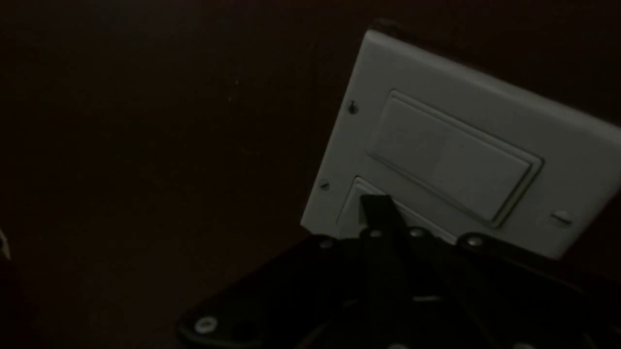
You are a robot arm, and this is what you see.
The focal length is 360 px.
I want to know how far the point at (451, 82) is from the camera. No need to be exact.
Maybe 141mm.

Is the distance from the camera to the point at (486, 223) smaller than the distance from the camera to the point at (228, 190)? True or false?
true

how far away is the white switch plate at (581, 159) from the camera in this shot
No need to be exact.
123mm or so.

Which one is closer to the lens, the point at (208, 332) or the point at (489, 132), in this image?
That would be the point at (208, 332).

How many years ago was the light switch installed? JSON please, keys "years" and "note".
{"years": null, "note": "can't tell from a photo"}

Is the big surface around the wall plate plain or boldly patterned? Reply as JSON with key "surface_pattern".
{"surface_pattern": "plain"}

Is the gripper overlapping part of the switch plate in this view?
Yes, along its lower edge.

